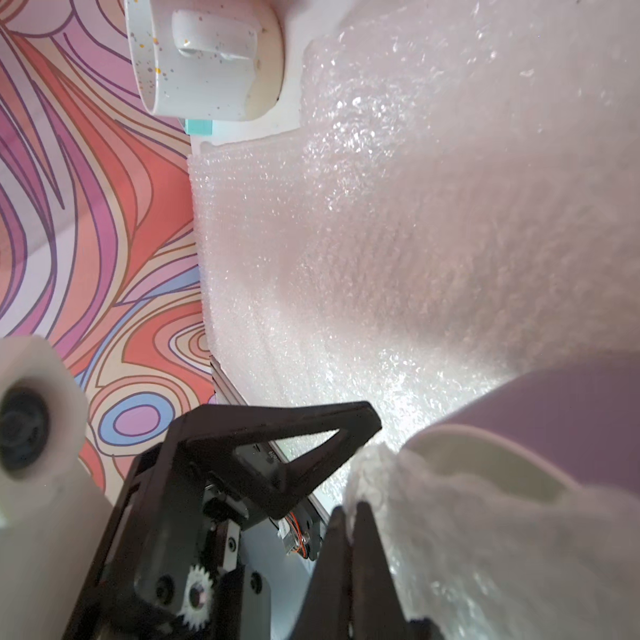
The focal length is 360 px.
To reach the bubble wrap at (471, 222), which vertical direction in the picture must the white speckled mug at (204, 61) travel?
down
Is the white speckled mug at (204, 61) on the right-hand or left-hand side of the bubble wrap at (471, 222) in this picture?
left
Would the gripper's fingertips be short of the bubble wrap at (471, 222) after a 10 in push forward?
nope
